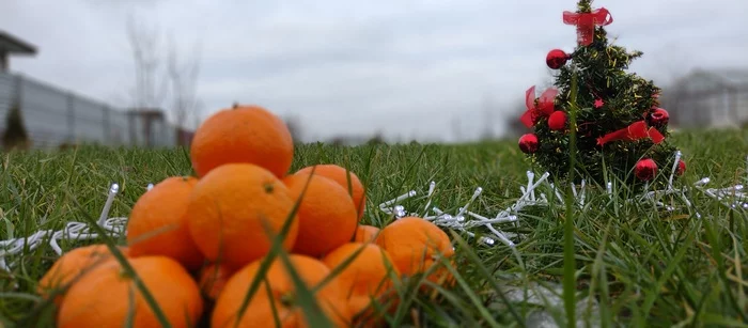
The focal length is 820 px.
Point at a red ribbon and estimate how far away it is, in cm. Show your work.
Location: (633, 134)
Edges: (597, 138), (661, 134)
Apparent size = sqrt((661 - 597)**2 + (138 - 134)**2) = 64 px
Real size ~ 5.5 cm
Distance from the camera = focal length * real size / apparent size = 820 * 5.5 / 64 = 70.5 cm
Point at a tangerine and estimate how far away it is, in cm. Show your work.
Location: (239, 214)
Edges: (190, 232), (290, 193)
Apparent size = sqrt((290 - 190)**2 + (232 - 193)**2) = 107 px
Real size ~ 5.6 cm
Distance from the camera = focal length * real size / apparent size = 820 * 5.6 / 107 = 42.9 cm
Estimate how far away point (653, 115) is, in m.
0.746
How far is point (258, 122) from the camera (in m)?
0.467
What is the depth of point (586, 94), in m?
0.752
